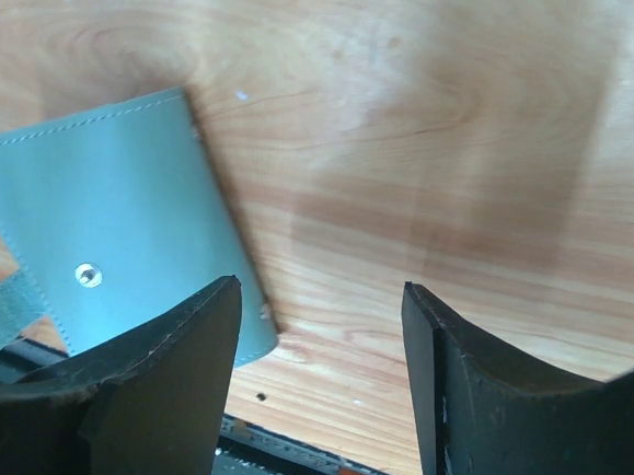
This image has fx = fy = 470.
Report the depth value at point (88, 242). In meters, please. It's 0.161 m away.
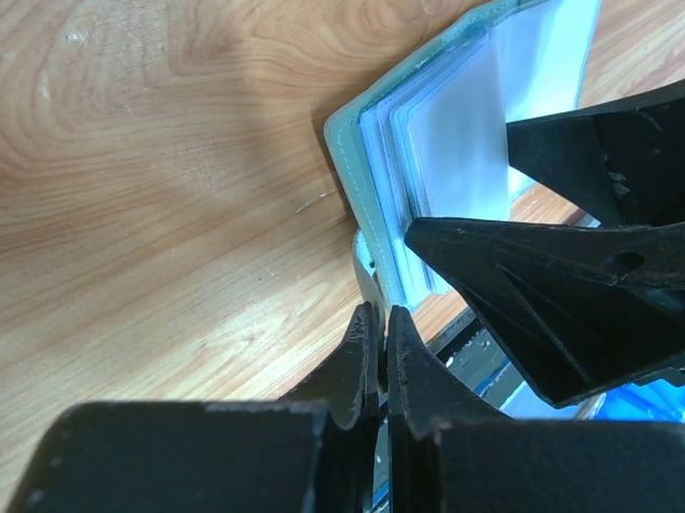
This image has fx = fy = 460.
Report the depth value at point (162, 270). In meters, please. It's 0.132 m away.
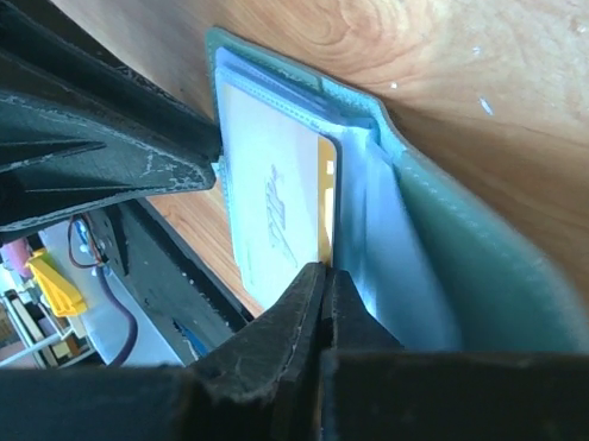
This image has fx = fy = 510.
Report the depth value at point (165, 145). In meters, please. It's 0.168 m away.
